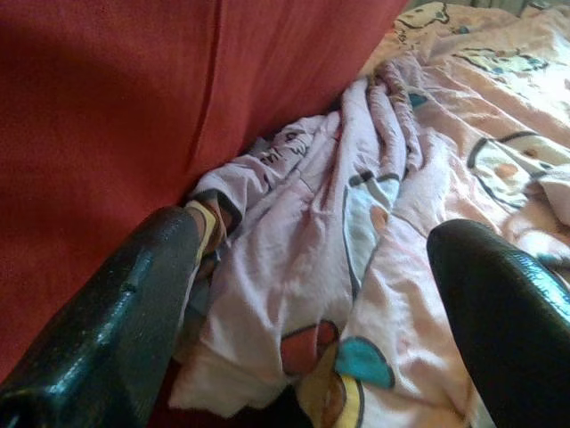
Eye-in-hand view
Question: Quick one: depth of the spot at pixel 492,198? I need it in millimetres. A rough figure will do. Just the number.
Answer: 441

Question: Say the depth of the spot at pixel 337,102. I need it in millimetres. A rough figure will do. Just the number.
Answer: 574

Question: How far off is the spot at pixel 451,144 from whoever took this picture? I need it in millimetres. A rough figure will do. Just the number.
Answer: 532

Question: Tell me the distance between the spot at pixel 371,379 and the spot at pixel 393,327. I need it in millimetres. A rough figure will do. Just the number.
Answer: 45

Question: quick q: the spot at pixel 536,317 farther from cam than the spot at pixel 419,258?
Answer: no

Question: Need depth of the spot at pixel 393,327 from the camera. I need it in millimetres. A rough figure will do. Just the number.
Answer: 287

